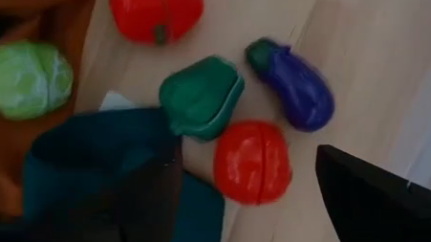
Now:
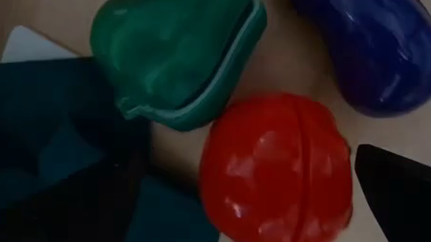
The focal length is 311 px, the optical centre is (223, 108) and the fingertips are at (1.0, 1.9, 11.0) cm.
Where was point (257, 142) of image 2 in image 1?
[241, 144]
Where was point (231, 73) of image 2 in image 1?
[229, 109]
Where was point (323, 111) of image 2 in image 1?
[274, 128]
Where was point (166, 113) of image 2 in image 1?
[196, 128]
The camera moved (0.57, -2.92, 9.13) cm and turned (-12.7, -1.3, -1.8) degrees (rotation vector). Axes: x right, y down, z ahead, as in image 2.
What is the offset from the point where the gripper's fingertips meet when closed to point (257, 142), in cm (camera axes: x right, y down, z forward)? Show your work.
In image 1: (241, 144)
Lens distortion: small
Corrected for the turn = (241, 144) rotated by (12.7, 1.3, 1.8) degrees = (248, 75)
Parallax in y = 75 − 142 = -67 px
Pixels from centre = 75 − 108 = -33 px
Depth = (focal length × move down − pixels from centre × move ahead) ÷ parallax = (311 × (-2.92) − (-33) × 9.13) ÷ (-67) = (-908.12 − (-301.29)) ÷ (-67) = -606.83 ÷ (-67) = 9.1 cm
Right of the camera = (x − centre x) × depth ÷ focal length = (257 − 223) × 9.1 ÷ 311 = 1.0 cm
Down from the camera = (y − centre y) × depth ÷ focal length = (142 − 108) × 9.1 ÷ 311 = 1.0 cm
From the fingertips = (right, down, depth) − fingertips = (1.0, 1.0, 9.1) − (1.0, 1.9, 11.0) = (0.0, -0.9, -1.9) cm
Between the fingers? maybe
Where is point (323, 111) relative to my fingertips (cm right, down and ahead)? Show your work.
In image 1: (274, 128)
Lens distortion: small
Corrected for the turn = (274, 128) rotated by (12.7, 1.3, 1.8) degrees = (282, 60)
Parallax in y = 60 − 111 = -51 px
Pixels from centre = 60 − 108 = -48 px
Depth = (focal length × move down − pixels from centre × move ahead) ÷ parallax = (311 × (-2.92) − (-48) × 9.13) ÷ (-51) = (-908.12 − (-438.24)) ÷ (-51) = -469.88 ÷ (-51) = 9.2 cm
Right of the camera = (x − centre x) × depth ÷ focal length = (323 − 223) × 9.2 ÷ 311 = 3.0 cm
Down from the camera = (y − centre y) × depth ÷ focal length = (111 − 108) × 9.2 ÷ 311 = 0.1 cm
From the fingertips = (right, down, depth) − fingertips = (3.0, 0.1, 9.2) − (1.0, 1.9, 11.0) = (2.0, -1.8, -1.8) cm
Between the fingers? no
